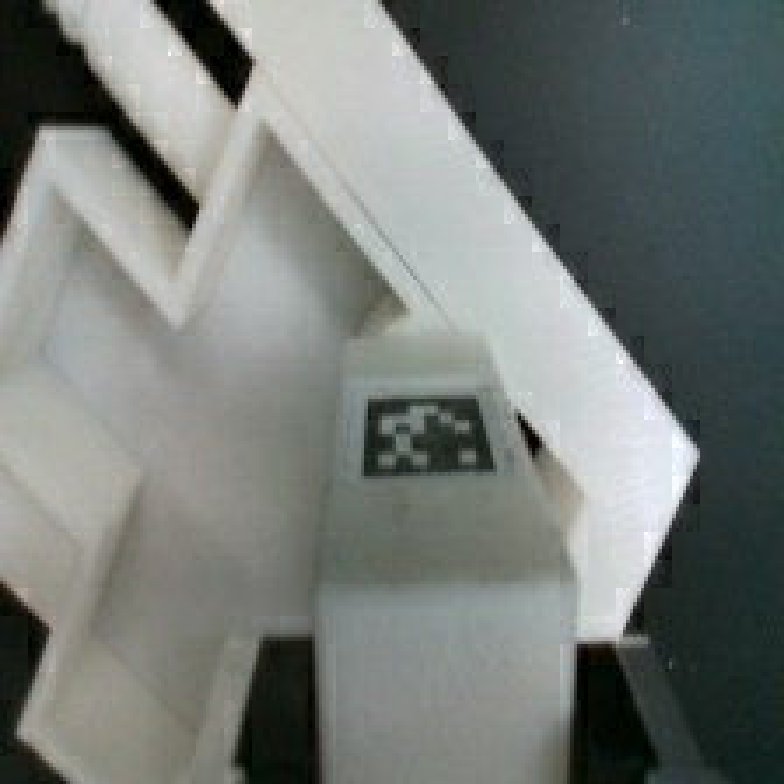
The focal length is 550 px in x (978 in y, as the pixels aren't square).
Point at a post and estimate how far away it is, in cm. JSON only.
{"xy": [428, 526], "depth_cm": 7.1}
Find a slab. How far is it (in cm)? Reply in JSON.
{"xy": [141, 334], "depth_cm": 14.4}
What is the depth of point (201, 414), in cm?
14.8
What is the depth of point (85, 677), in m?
0.147
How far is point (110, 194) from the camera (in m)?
0.120
